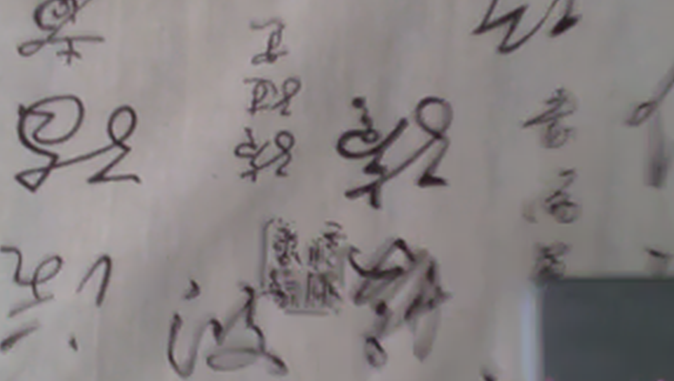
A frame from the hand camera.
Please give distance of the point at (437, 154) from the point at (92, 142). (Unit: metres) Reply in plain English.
The distance separating the point at (437, 154) and the point at (92, 142) is roughly 0.116 metres.
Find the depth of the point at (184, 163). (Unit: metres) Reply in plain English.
From the lens, the point at (184, 163) is about 0.356 metres away.
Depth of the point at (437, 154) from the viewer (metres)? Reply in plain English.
Looking through the camera, the point at (437, 154) is about 0.360 metres away.
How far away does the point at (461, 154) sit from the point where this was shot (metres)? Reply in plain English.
Seen from the camera, the point at (461, 154) lies at a depth of 0.360 metres.
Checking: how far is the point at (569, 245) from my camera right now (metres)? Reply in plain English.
From the viewpoint of this photo, the point at (569, 245) is 0.356 metres away.
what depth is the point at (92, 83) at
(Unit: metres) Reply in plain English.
The point at (92, 83) lies at roughly 0.360 metres from the camera.
